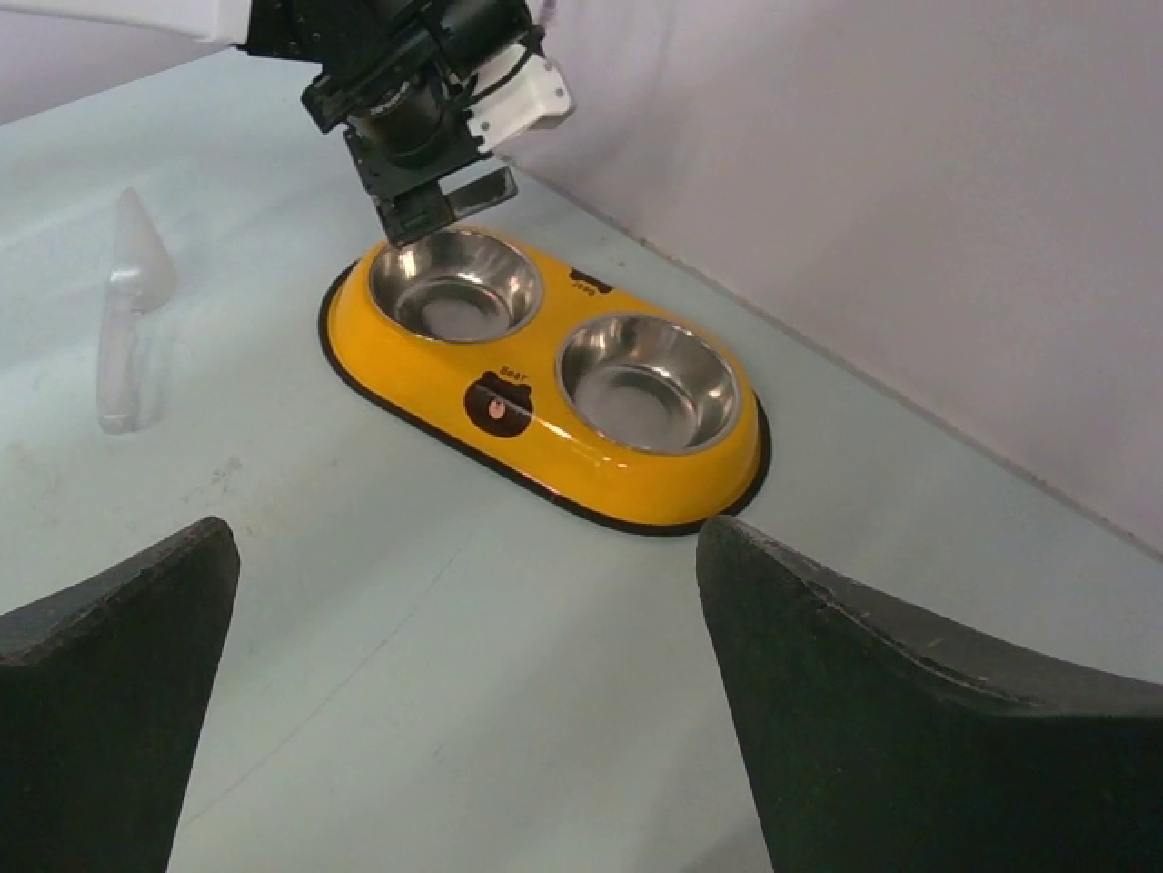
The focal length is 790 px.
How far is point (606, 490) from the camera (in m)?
0.529
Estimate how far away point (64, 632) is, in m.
0.090
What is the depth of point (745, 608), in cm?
12.3
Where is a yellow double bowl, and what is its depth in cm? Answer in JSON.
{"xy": [564, 382], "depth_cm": 56.6}
